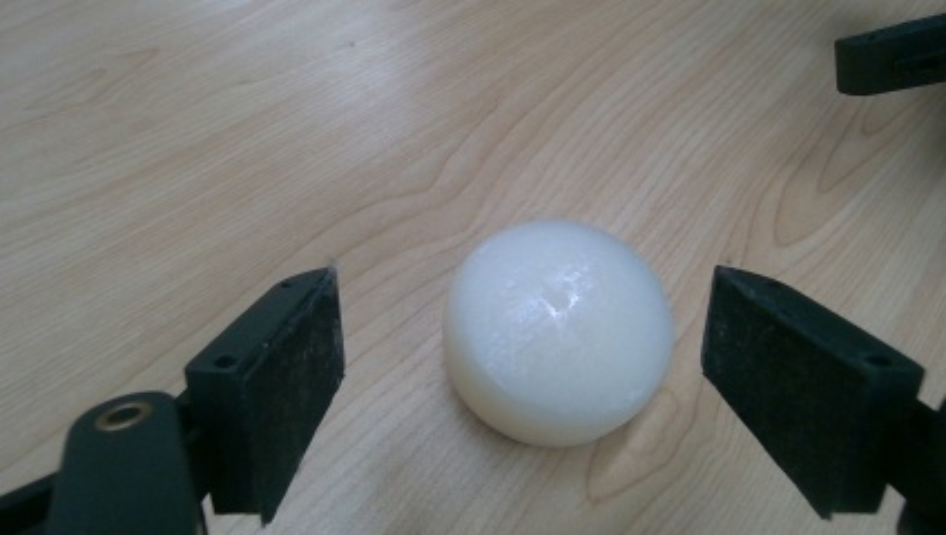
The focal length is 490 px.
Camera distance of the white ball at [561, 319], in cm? The camera is 13.0 cm from the white ball at [561, 319].
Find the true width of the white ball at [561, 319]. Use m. 0.063 m wide.
